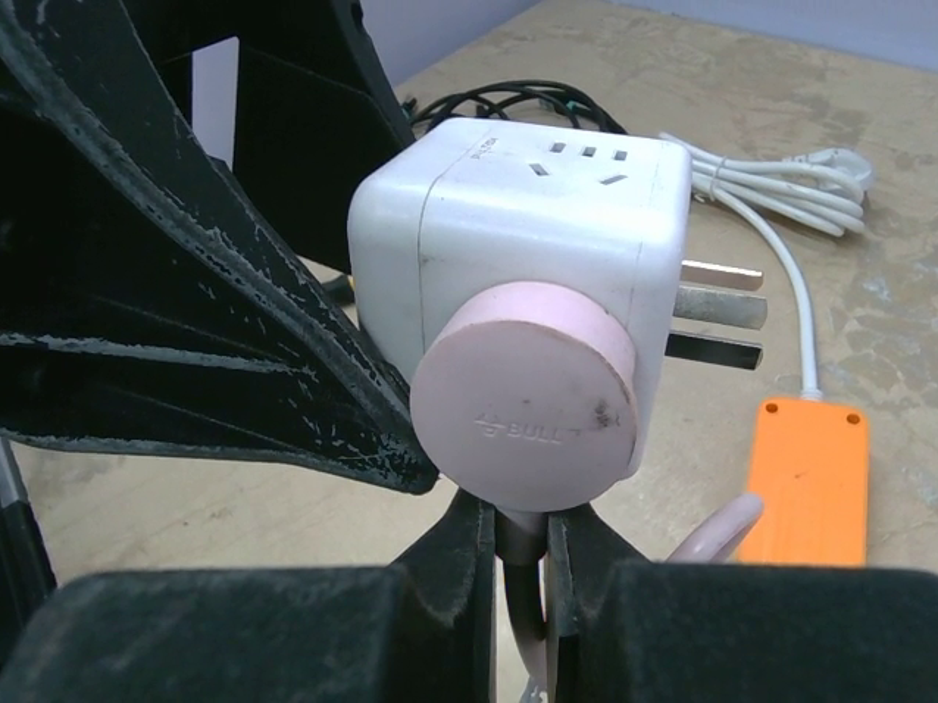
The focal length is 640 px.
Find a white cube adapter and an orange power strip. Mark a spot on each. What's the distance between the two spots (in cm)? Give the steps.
White cube adapter: pixel (518, 221), depth ≈ 10.1 cm
Orange power strip: pixel (812, 437), depth ≈ 29.4 cm
Difference across the image ≈ 14.4 cm
Depth difference = 29.4 - 10.1 = 19.3 cm
Total distance = √(difference across the image² + depth difference²) = √(14.4² + 19.3²) = 24.1 cm
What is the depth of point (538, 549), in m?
0.11
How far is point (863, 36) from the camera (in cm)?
56.0
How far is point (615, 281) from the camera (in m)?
0.10
